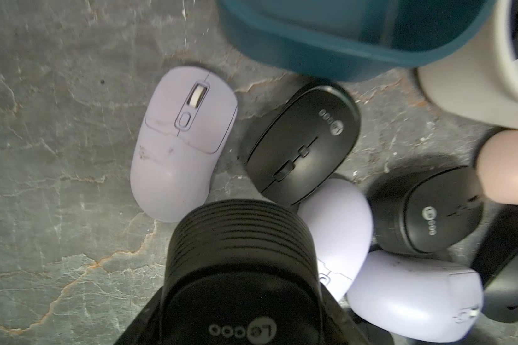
Report the longest visible dimension of the lilac mouse at <181, 141>. No need to be exact. approx. 4 inches
Grasp planning: width of the lilac mouse at <181, 141>? No need to be exact. approx. 2 inches
Compute the depth of the lilac mouse at <181, 141> in camera coordinates. No need to be exact. approx. 5 inches
